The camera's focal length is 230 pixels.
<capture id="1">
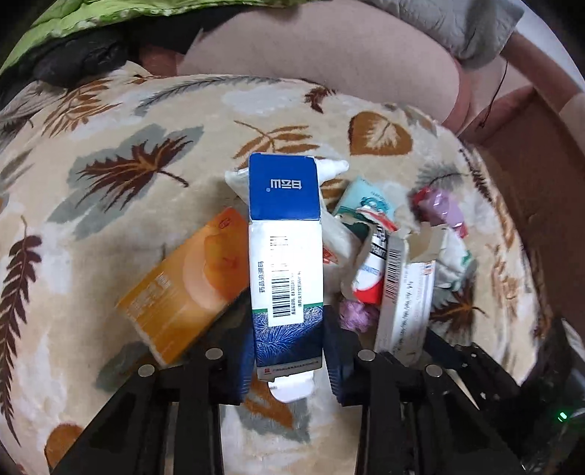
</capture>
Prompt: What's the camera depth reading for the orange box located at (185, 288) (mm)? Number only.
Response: 120

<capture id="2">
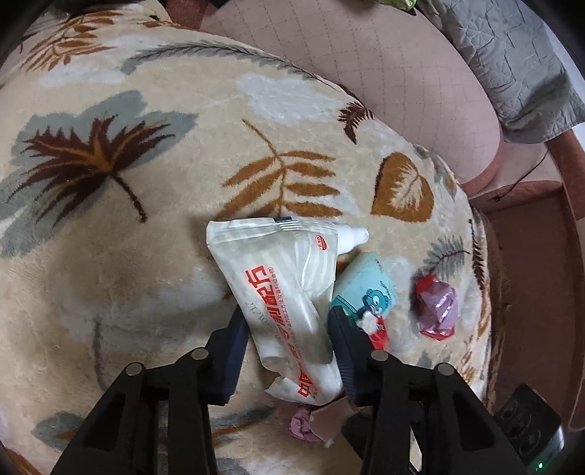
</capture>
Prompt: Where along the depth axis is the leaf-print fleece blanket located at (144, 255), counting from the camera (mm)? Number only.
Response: 102

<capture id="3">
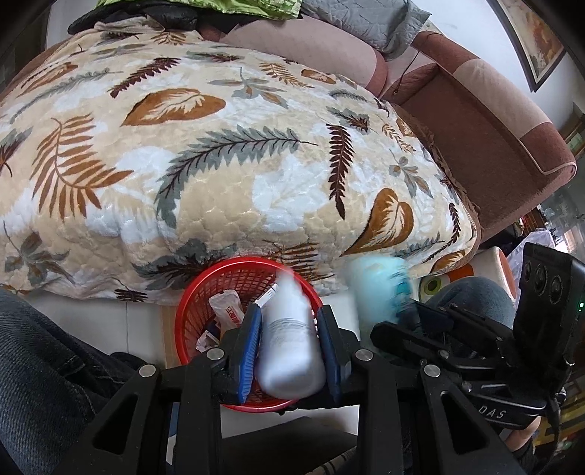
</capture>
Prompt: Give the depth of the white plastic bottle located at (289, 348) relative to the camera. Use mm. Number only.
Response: 92

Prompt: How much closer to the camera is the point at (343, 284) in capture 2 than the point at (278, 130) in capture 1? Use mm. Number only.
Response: 90

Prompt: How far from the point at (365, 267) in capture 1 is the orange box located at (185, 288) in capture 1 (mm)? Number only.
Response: 107

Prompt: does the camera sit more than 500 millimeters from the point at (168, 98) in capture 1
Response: no

